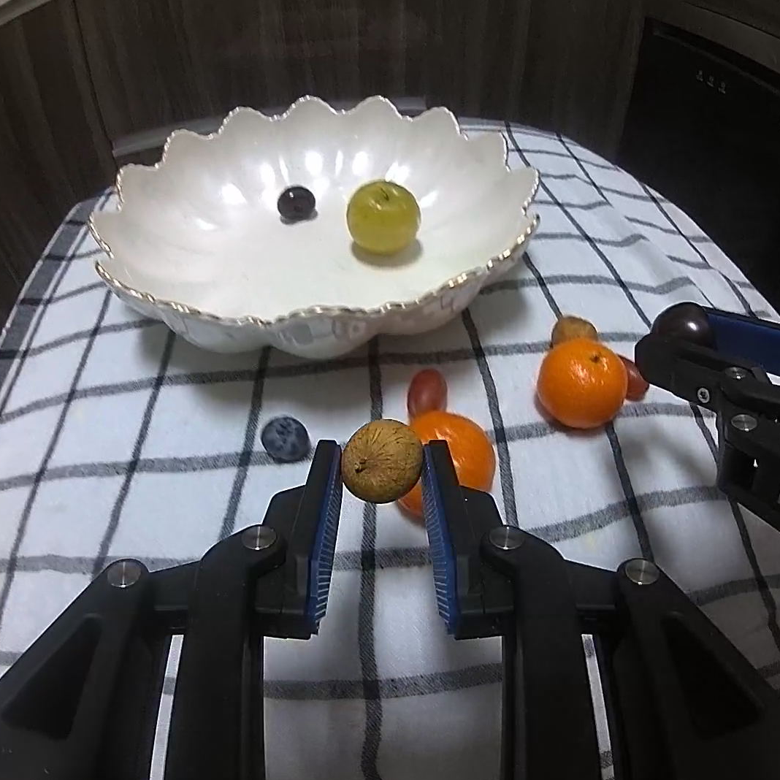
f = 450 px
If a torch held at the camera lights two identical objects, which ends up lit more weakly, the blueberry or the small brown fruit at (x=382, y=461)?
(a) the small brown fruit (b) the blueberry
b
Is it false that the green apple is bigger than the blueberry in real life?
(a) yes (b) no
b
If things can only be pushed rightward in the camera's view, which of the blueberry or the red grape tomato at (x=427, y=391) should be pushed to widen the gap between them?
(a) the red grape tomato (b) the blueberry
a
In the camera's view, should the gripper head left or right to get from the red grape tomato at (x=427, y=391) to the dark grape at (x=295, y=201)?
(a) left (b) right
a
Is the statement that the green apple outsizes the blueberry in real life untrue?
(a) no (b) yes
a
